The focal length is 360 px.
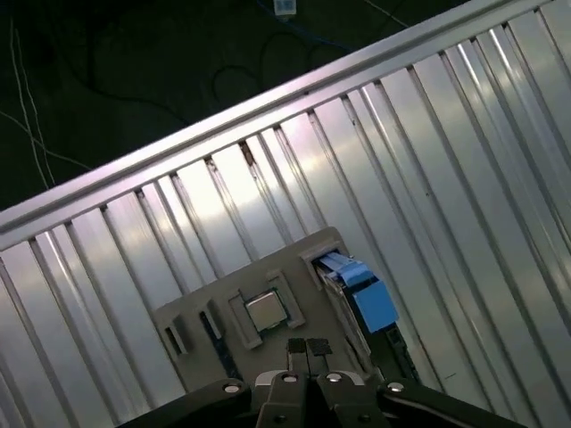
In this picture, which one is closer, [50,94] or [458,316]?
[458,316]

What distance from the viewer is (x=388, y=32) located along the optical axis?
123.7 cm

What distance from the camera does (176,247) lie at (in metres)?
0.370

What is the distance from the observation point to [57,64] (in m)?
1.179

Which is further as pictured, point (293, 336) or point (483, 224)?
point (483, 224)

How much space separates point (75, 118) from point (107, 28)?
0.324 m

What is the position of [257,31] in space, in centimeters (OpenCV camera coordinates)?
(-8.9, -64.1, 120.9)

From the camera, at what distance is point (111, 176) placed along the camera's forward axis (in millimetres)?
368

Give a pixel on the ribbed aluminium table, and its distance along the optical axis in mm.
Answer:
(428, 160), 383 mm

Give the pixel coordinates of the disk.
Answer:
(370, 302)

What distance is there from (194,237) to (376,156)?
0.694ft

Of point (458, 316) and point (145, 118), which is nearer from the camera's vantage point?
point (458, 316)

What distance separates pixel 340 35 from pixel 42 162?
1.107m

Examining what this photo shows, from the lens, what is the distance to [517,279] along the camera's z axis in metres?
0.382

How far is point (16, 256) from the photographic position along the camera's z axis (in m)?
0.363

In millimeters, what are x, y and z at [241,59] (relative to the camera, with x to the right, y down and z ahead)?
(-144, -543, 1205)

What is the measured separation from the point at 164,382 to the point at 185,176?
215 mm

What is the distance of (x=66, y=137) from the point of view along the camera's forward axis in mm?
1180

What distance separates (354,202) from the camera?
14.98 inches
